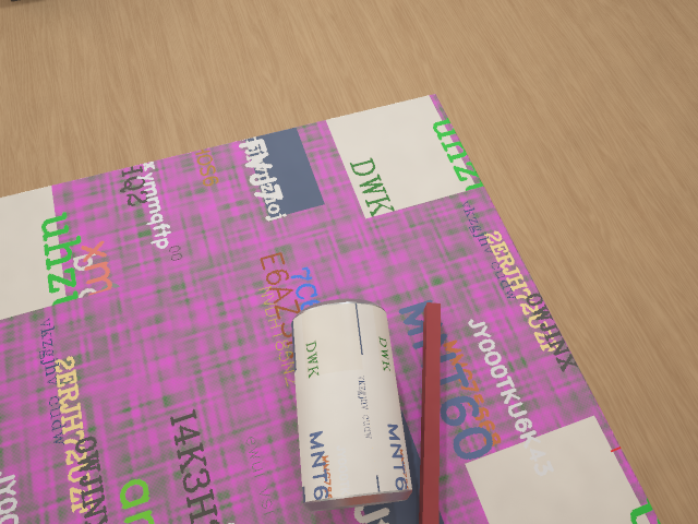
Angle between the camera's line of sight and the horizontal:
64°
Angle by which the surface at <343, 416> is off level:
10°
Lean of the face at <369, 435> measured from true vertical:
75°
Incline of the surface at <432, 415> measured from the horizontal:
0°
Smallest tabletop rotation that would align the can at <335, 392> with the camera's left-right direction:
84°
